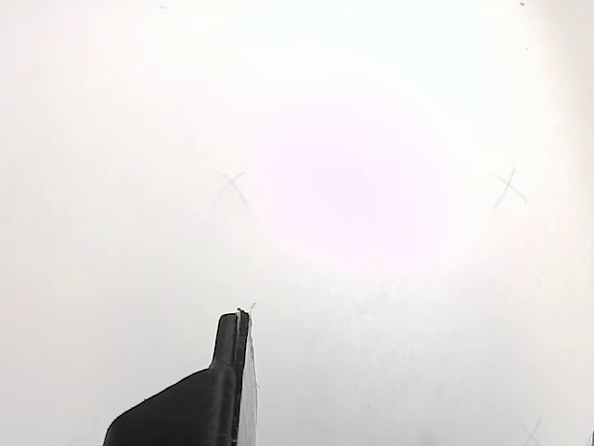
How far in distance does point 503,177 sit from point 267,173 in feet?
0.296

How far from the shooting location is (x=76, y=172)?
0.226m

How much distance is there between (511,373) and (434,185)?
75mm

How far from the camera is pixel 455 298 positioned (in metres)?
0.218

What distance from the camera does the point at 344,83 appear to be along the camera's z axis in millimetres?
248

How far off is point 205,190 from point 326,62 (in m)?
0.073

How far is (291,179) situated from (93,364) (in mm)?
97

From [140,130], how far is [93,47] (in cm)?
5.0

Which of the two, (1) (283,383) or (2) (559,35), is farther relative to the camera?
(2) (559,35)

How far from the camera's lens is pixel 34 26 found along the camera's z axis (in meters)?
0.251

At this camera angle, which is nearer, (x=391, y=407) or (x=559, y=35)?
(x=391, y=407)

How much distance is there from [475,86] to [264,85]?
0.284 feet

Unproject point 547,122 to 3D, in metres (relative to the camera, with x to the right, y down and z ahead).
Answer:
(0.098, -0.043, 0.250)

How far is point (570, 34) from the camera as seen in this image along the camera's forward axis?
0.271m

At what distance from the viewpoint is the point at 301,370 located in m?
0.206

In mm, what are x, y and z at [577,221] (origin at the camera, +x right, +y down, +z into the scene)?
(104, -2, 233)

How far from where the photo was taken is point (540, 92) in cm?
25.5

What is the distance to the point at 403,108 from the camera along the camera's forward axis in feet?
0.808

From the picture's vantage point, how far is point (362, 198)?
0.230 m

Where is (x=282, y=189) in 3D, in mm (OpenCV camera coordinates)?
(-11, -13, 229)

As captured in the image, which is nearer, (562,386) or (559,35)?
(562,386)
